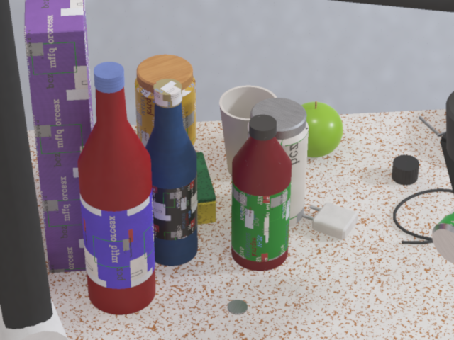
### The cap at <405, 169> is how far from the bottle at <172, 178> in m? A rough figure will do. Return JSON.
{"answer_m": 0.3}

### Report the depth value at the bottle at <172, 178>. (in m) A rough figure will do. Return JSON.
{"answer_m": 1.5}

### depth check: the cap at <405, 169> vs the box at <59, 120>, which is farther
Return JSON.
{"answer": "cap"}

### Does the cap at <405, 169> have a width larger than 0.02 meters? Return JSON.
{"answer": true}

